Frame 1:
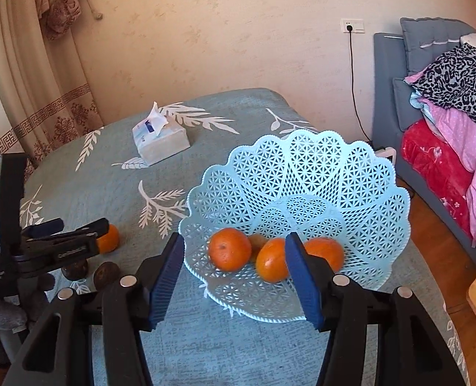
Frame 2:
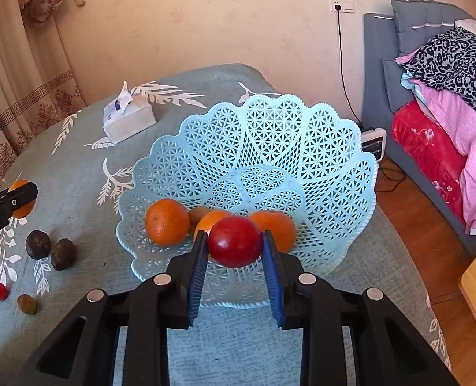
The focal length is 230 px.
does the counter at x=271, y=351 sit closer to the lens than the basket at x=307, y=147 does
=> Yes
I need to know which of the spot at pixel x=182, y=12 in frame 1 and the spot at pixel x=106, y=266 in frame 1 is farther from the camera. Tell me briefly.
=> The more distant is the spot at pixel x=182, y=12 in frame 1.
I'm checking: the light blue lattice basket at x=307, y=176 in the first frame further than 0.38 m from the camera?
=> No
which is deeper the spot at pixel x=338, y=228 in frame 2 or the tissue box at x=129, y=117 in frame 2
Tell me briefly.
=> The tissue box at x=129, y=117 in frame 2 is further.
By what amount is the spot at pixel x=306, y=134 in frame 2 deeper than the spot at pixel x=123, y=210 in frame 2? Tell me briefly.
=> That's about 0.037 m.
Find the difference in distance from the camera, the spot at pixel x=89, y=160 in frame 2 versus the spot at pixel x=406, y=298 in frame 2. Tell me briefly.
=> Around 0.224 m deeper.
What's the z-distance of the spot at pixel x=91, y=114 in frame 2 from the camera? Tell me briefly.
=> About 0.471 m from the camera.
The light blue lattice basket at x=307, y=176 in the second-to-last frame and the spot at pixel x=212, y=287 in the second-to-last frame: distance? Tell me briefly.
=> That's roughly 0.176 m.
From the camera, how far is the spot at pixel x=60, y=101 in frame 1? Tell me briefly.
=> I'd estimate 0.642 m.
